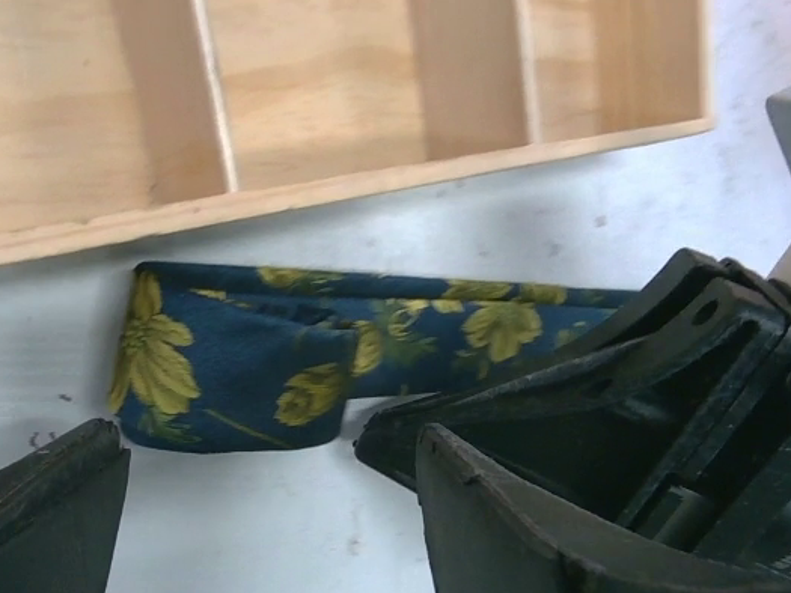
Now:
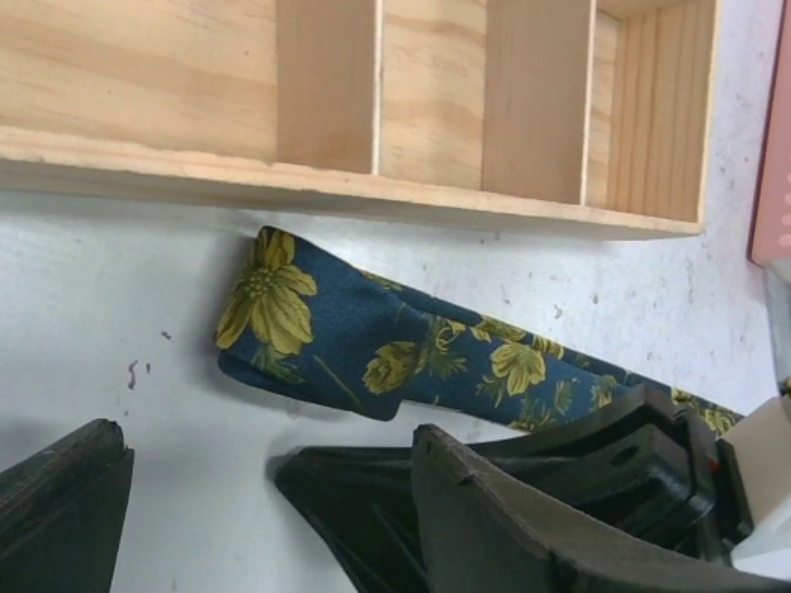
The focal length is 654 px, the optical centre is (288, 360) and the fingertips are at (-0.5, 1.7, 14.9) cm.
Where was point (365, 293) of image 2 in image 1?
[251, 329]
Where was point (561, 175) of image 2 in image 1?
[507, 110]
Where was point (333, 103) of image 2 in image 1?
[181, 111]
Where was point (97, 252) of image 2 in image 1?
out of view
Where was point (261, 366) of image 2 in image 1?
[149, 431]
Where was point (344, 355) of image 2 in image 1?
[242, 401]
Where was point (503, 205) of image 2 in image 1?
[424, 175]
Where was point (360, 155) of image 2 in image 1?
[215, 171]
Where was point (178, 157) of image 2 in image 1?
out of view
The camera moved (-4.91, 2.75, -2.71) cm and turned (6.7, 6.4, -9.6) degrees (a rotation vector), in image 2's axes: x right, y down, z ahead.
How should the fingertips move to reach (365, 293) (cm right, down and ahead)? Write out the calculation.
In image 1: (251, 329)
Lens distortion: small
With the camera's turn undone = (251, 329) rotated by (-6.7, -6.4, 9.6) degrees = (176, 393)
Disparity in x = 176 − 365 = -189 px
Pixels from centre = 176 − 288 = -112 px
Depth = (focal length × move right − pixels from centre × move ahead) / disparity = (654 × (-4.91) − (-112) × (-2.71)) / (-189) = (-3211.14 − 303.52) / (-189) = -3514.66 / (-189) = 18.6 cm
Right of the camera = (x − centre x) × depth / focal length = (365 − 288) × 18.6 / 654 = 2.2 cm
Down from the camera = (y − centre y) × depth / focal length = (293 − 360) × 18.6 / 654 = -1.9 cm
From the fingertips = (right, down, depth) − fingertips = (2.2, -1.9, 18.6) − (-0.5, 1.7, 14.9) = (2.7, -3.6, 3.7) cm
If I closed now, would that point be between the fingertips? no
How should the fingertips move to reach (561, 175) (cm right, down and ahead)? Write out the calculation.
In image 1: (507, 110)
Lens distortion: small
With the camera's turn undone = (507, 110) rotated by (-6.7, -6.4, 9.6) degrees = (452, 231)
Disparity in x = 452 − 561 = -109 px
Pixels from centre = 452 − 288 = 164 px
Depth = (focal length × move right − pixels from centre × move ahead) / disparity = (654 × (-4.91) − 164 × (-2.71)) / (-109) = (-3211.14 − (-444.44)) / (-109) = -2766.7 / (-109) = 25.4 cm
Right of the camera ≈ 10.7 cm
Down from the camera ≈ -7.3 cm
From the fingertips = (right, down, depth) − fingertips = (10.7, -7.3, 25.4) − (-0.5, 1.7, 14.9) = (11.2, -9.0, 10.5) cm
If I closed now, would that point be between the fingertips? no
